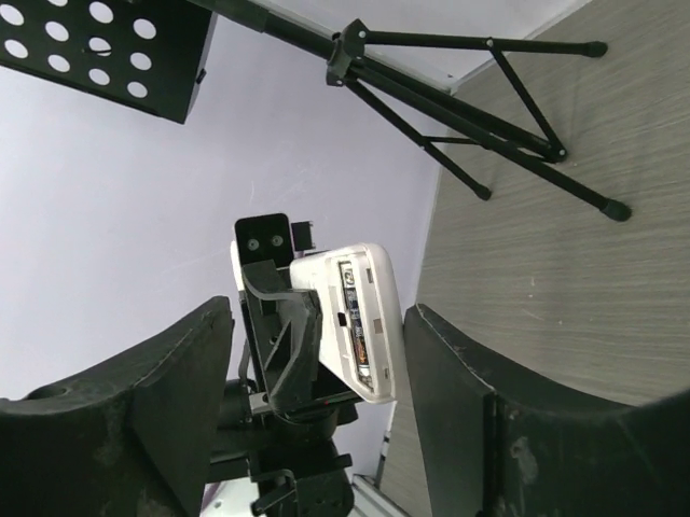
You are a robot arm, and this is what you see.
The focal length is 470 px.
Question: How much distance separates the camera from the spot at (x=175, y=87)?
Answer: approximately 0.547 m

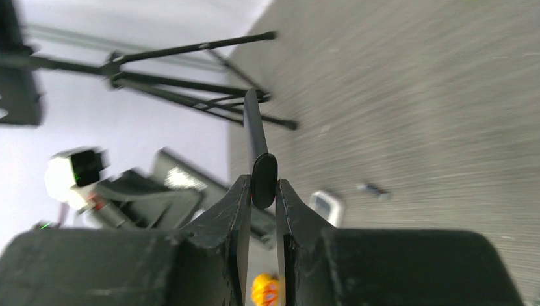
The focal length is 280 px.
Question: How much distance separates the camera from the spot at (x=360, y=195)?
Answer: approximately 0.372 m

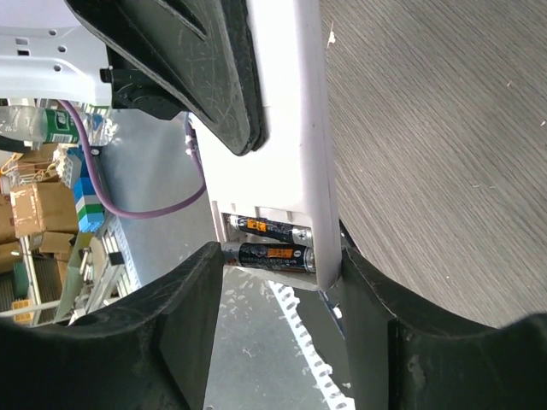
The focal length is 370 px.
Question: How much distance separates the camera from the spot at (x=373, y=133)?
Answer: approximately 0.317 m

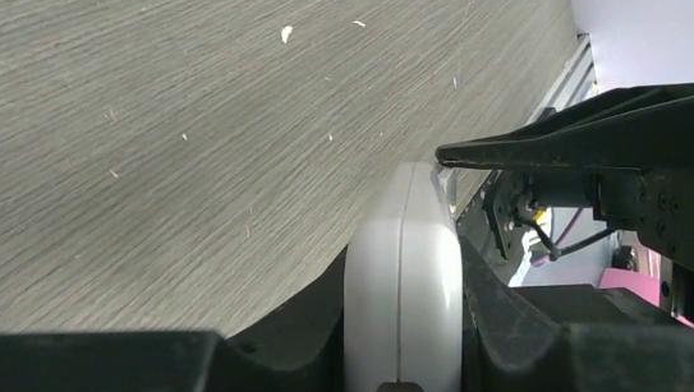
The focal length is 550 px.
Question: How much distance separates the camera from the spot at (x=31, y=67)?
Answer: approximately 0.200 m

